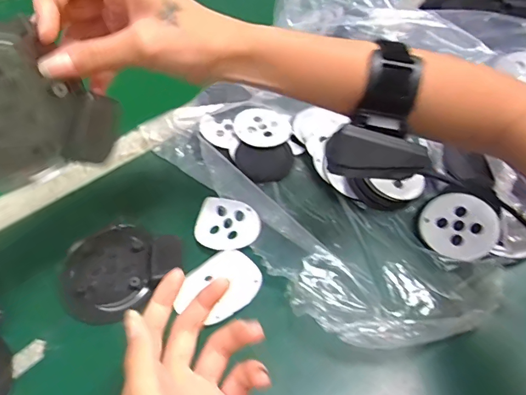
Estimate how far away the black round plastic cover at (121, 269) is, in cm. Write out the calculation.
Opposite edges: (63, 266), (181, 266)
Real span ≈ 10.0 cm
Span in pixels = 181 − 63 = 118 px
Focal length ≈ 420 px
Depth = focal length × real span / span in pixels = 420 × 10.0 / 118 = 35.6 cm
